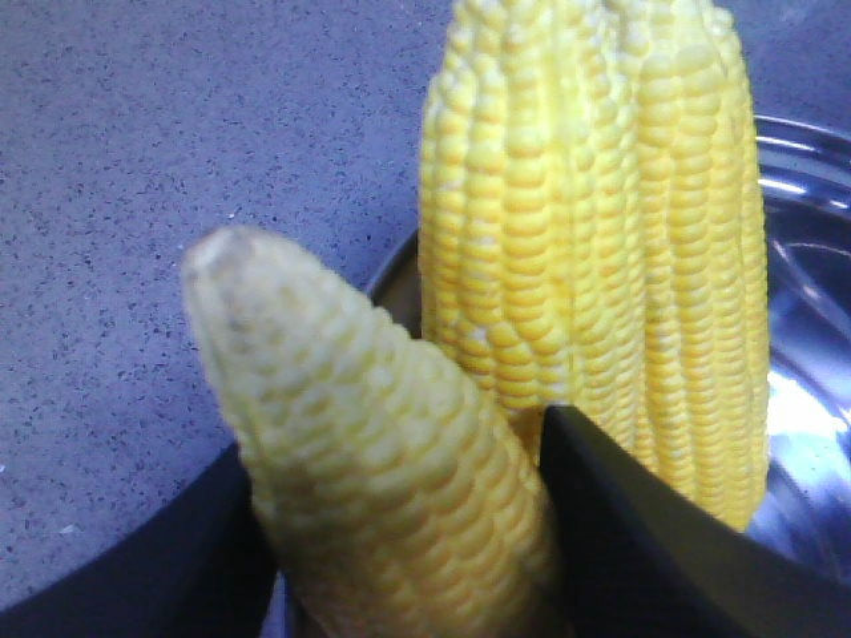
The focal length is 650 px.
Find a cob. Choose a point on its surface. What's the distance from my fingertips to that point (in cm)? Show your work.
Where the fingertips would meet: pixel (411, 454), depth ≈ 12.0 cm
Cob: pixel (400, 501), depth ≈ 8.8 cm
Ahead = object depth - fingertip depth = 8.8 - 12.0 = -3.2 cm
Right of the fingertips ≈ -0.1 cm
Down from the fingertips ≈ -0.2 cm
Total distance = √(ahead² + right² + down²) = √((-3.2)² + (-0.1)² + (-0.2)²) = 3.2 cm
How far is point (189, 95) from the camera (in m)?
0.351
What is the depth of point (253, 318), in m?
0.083
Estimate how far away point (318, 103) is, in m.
0.360
